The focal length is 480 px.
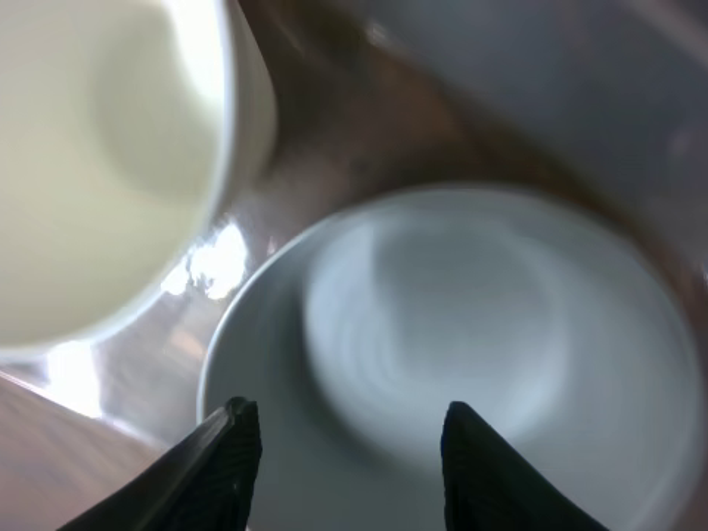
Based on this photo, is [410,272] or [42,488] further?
[42,488]

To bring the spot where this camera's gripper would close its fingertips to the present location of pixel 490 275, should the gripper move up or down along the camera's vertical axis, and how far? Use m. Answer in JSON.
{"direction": "up", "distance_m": 0.031}

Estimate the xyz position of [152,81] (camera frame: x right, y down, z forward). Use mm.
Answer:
(-59, -54, 138)

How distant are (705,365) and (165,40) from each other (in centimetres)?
21.3

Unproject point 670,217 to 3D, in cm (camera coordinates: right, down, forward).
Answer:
(10.5, -1.6, 15.9)

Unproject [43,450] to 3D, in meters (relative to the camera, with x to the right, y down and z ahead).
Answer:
(-0.117, 0.070, 0.177)

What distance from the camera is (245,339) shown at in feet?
0.506

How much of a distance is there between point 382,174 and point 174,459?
10.4 cm

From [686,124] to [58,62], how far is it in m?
0.188

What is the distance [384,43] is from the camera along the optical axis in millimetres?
140

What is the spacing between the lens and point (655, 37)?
0.143 m

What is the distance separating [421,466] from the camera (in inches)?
7.00

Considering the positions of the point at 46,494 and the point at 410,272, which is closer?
the point at 410,272

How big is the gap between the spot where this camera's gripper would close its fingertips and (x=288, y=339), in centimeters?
6.8

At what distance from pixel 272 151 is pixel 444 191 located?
55 mm

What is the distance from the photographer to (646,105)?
148 millimetres

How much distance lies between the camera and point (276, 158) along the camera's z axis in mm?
149

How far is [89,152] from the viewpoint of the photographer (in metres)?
0.140

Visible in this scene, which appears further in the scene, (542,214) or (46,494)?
(46,494)

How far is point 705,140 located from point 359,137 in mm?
110

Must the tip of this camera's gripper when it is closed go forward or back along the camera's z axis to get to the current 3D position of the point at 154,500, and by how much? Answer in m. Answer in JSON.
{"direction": "back", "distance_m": 0.033}

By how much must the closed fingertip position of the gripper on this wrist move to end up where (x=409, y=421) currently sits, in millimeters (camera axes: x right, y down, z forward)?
(22, 21, 77)

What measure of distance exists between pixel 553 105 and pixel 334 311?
9.5cm

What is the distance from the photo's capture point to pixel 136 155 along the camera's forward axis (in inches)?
5.67

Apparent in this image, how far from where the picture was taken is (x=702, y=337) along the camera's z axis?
173mm
